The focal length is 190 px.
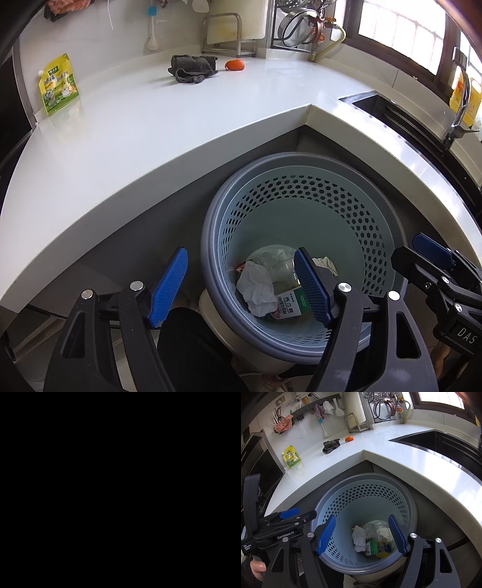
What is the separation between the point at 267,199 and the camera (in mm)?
300

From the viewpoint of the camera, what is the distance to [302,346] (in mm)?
122

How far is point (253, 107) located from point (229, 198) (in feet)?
0.374

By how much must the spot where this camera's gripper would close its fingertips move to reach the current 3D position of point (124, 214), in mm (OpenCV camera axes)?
(-97, -25, 1)

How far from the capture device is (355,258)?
0.272 metres

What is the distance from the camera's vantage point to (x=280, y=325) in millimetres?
303

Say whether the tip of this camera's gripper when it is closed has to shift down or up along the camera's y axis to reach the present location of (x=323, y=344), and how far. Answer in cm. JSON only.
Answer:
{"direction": "down", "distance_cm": 10.6}

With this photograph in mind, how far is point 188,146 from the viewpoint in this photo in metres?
0.147

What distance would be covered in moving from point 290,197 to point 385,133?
0.659 feet

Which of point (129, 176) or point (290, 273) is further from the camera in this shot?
point (290, 273)

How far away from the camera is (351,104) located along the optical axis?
0.877 ft

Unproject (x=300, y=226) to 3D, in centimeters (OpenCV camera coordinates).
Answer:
(12.1, 5.0, 36.4)

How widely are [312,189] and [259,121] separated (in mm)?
164

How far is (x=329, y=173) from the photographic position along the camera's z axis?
0.855ft

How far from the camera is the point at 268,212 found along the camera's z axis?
32.3 cm

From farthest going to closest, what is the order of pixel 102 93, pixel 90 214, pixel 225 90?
pixel 102 93 → pixel 225 90 → pixel 90 214

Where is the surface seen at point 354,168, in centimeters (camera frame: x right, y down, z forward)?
(17.3, -5.1, 24.1)

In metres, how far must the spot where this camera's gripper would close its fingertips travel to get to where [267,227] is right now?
0.235

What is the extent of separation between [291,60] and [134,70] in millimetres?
556

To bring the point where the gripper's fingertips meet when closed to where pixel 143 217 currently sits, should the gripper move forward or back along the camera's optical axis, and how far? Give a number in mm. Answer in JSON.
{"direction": "forward", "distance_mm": 24}

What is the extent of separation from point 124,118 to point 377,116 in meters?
0.717

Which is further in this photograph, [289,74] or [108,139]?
[289,74]

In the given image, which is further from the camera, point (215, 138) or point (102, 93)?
point (102, 93)

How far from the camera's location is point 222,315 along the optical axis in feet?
0.447

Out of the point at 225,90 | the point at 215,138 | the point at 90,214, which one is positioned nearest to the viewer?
the point at 90,214

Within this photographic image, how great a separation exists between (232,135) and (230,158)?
0.098ft

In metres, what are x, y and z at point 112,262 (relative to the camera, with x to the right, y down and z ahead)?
(-0.134, 0.062, 0.150)
